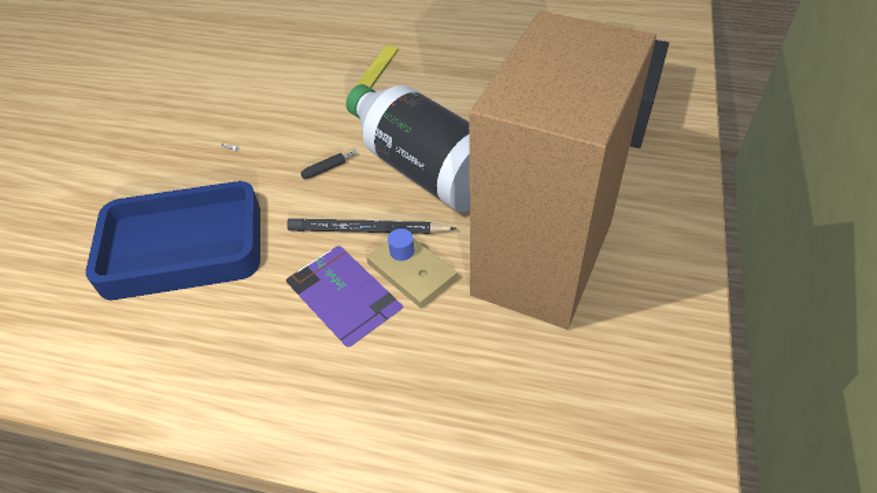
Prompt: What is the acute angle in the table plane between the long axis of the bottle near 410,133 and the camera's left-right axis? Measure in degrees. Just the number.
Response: 45

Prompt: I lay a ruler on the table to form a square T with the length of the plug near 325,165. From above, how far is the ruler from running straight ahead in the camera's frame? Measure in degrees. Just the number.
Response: 33

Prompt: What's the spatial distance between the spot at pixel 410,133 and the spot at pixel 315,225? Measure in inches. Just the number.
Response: 4

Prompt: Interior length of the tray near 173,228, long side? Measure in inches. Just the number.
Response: 5

